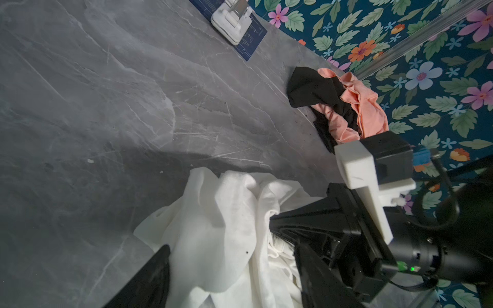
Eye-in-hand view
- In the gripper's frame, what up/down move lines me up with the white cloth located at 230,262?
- 5 centimetres down
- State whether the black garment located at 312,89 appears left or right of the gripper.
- right
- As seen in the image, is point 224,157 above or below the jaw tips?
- above
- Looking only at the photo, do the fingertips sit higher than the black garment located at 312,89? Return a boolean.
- false
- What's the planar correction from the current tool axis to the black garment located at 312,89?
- 17 centimetres right, 4 centimetres up
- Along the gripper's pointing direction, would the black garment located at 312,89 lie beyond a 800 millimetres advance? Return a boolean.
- false
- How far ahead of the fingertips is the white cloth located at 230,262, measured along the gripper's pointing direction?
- 3 centimetres
